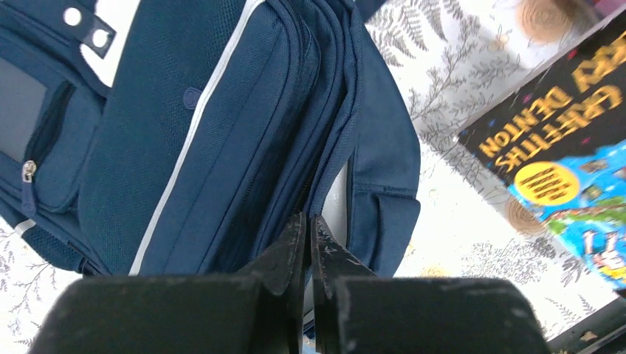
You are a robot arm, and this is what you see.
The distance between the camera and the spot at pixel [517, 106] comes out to 7.0 in.
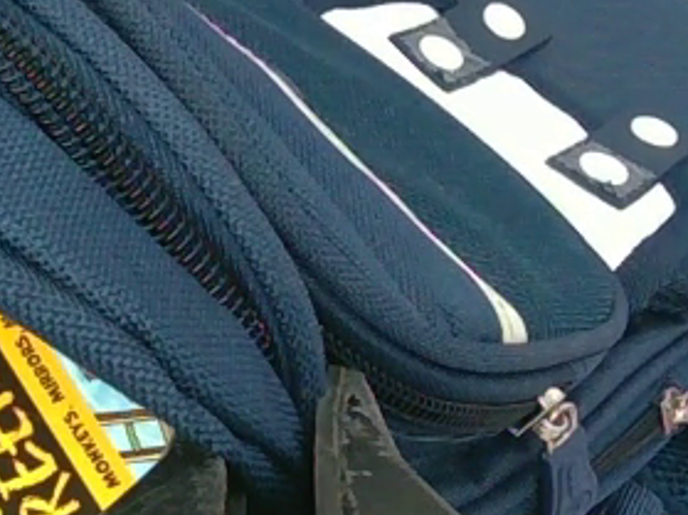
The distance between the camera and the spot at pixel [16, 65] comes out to 4.8 in.
